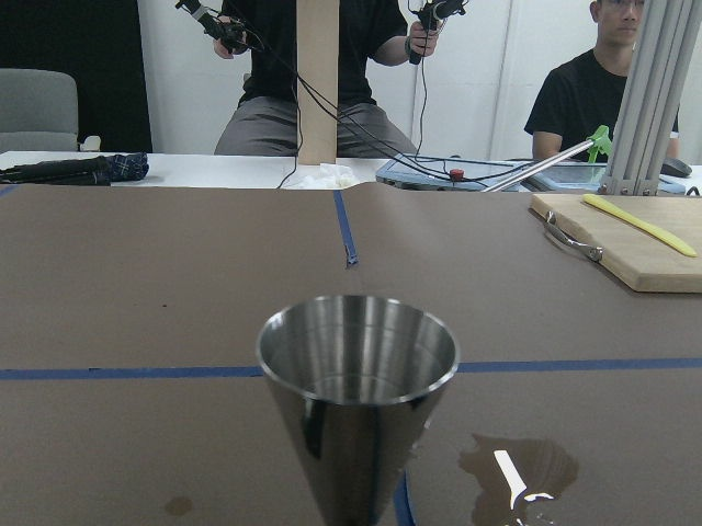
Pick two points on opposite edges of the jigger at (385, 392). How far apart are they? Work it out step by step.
Actual size: about 4.5 cm
Endpoints: (288, 433), (456, 364)
Size in the image = sqrt((456 - 288)^2 + (433 - 364)^2) = 182 px
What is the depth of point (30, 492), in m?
0.22
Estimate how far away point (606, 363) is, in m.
0.33
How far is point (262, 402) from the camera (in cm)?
28.0
